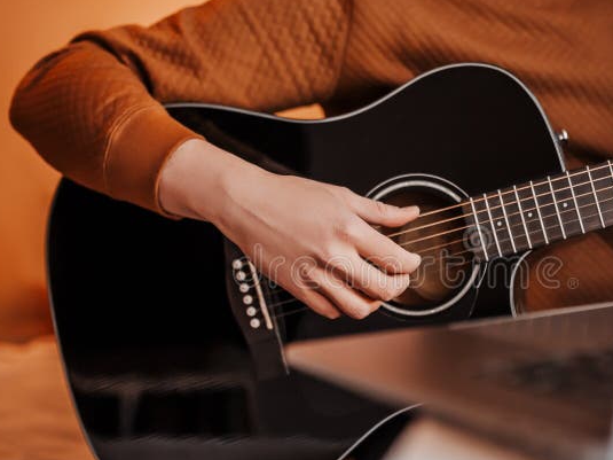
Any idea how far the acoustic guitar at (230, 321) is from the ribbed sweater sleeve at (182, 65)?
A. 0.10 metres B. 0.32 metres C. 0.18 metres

B.

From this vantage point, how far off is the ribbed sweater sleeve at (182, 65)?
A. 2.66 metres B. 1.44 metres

B.

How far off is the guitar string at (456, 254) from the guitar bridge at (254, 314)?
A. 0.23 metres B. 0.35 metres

A.

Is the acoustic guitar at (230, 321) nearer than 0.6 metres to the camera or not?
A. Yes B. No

B.

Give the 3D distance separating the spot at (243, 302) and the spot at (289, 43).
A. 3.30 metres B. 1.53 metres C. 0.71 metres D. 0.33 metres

D.

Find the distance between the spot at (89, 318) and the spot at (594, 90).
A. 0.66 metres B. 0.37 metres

A.

